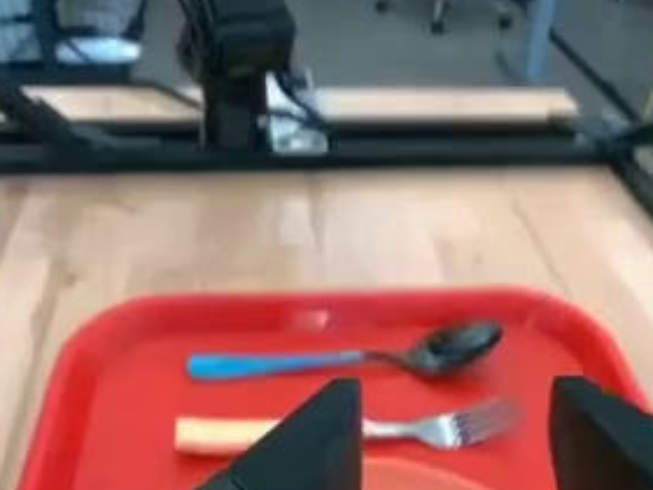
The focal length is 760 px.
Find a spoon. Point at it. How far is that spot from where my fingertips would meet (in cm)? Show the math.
Where the fingertips would meet: at (454, 405), depth: about 10.9 cm
Spoon: at (453, 346), depth: about 48.8 cm
Ahead = object depth - fingertip depth = 48.8 - 10.9 = 37.9 cm
Right of the fingertips: about 3.6 cm
Down from the fingertips: about 2.6 cm
Total distance = sqrt(ahead^2 + right^2 + down^2) = sqrt(37.9^2 + 3.6^2 + 2.6^2) = 38.2 cm
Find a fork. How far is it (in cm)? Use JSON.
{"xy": [215, 437], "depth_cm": 42.5}
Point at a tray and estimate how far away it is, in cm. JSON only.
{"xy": [106, 474], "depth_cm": 40.9}
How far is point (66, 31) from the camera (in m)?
2.994
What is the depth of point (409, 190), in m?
0.685
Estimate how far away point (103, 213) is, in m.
0.616
